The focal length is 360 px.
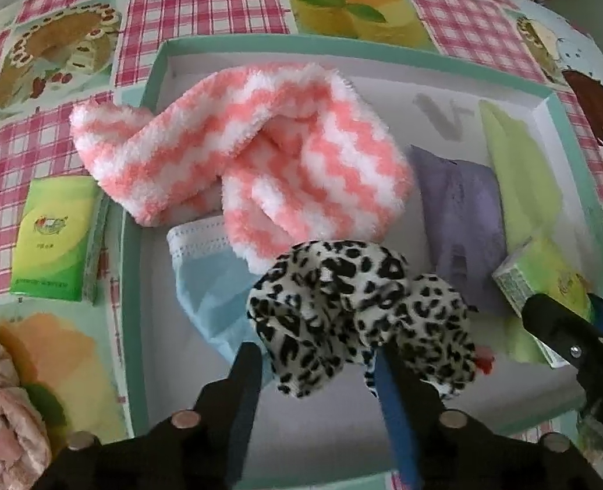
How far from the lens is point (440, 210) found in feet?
0.567

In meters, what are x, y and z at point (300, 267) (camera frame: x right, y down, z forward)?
(0.000, 0.008, 0.133)

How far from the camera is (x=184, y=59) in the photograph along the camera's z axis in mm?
188

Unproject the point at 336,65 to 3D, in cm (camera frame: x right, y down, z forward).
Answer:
(2.2, -11.6, 20.9)

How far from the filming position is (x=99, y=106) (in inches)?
5.68

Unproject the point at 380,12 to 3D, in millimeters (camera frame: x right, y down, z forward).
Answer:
(63, -195, 248)

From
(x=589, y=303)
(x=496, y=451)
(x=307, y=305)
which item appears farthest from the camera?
(x=589, y=303)

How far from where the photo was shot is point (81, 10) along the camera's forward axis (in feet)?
0.690

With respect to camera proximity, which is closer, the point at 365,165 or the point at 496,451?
the point at 496,451

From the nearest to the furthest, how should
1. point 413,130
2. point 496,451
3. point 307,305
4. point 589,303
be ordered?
point 496,451 < point 307,305 < point 589,303 < point 413,130

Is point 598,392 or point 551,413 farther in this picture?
point 551,413

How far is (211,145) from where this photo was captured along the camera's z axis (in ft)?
0.479

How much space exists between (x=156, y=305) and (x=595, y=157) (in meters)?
0.377

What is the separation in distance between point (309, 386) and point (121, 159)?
0.116 m

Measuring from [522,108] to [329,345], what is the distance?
253 mm

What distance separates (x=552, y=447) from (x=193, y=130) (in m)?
0.161

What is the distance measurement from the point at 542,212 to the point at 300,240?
180mm

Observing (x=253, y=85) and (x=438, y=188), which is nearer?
(x=253, y=85)

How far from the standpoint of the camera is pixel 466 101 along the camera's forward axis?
0.229 metres

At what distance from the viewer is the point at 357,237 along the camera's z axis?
140 mm

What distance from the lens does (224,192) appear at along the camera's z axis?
0.153 meters

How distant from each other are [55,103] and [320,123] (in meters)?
0.185

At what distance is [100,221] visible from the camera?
16.0 centimetres
